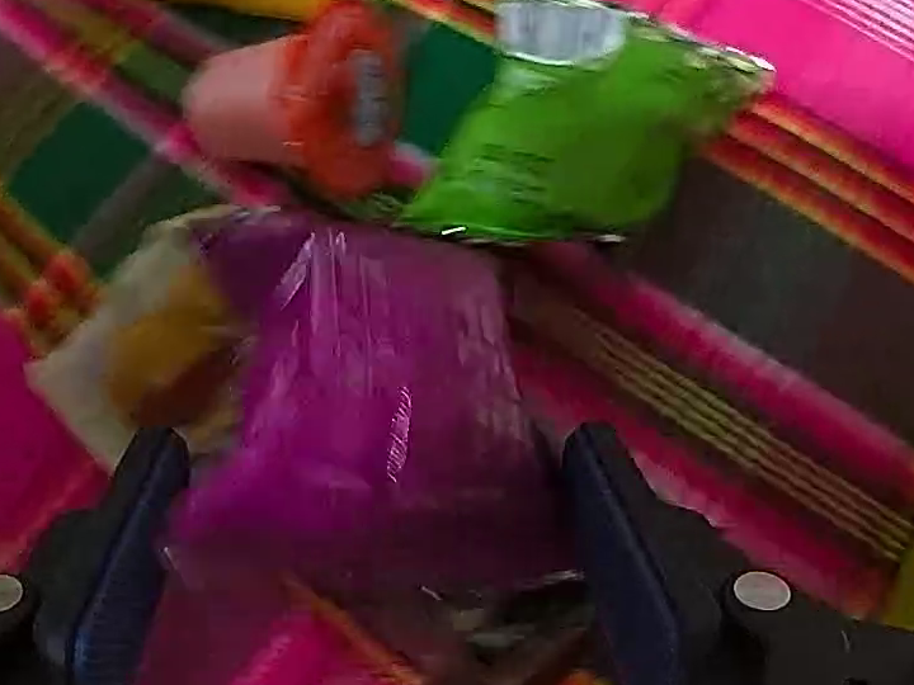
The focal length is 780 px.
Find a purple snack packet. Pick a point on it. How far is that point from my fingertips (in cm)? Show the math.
Where the fingertips would meet: at (376, 450), depth ≈ 12.9 cm
Purple snack packet: at (382, 462), depth ≈ 9.9 cm
Forward = object depth − fingertip depth = 9.9 − 12.9 = -3.0 cm
Right of the fingertips ≈ 0.1 cm
Down from the fingertips ≈ -0.7 cm
Straight-line distance = √(forward² + right² + down²) = √((-3.0)² + 0.1² + (-0.7)²) = 3.1 cm
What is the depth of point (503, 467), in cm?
10.5
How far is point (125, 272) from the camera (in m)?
0.182
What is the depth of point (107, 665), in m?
0.074
